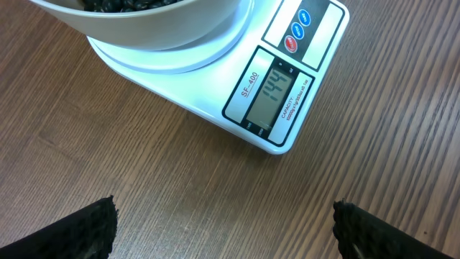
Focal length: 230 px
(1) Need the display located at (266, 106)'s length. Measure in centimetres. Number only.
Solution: 5.0
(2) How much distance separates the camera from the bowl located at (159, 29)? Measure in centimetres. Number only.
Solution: 11.9
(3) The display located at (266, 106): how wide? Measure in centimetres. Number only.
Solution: 2.0
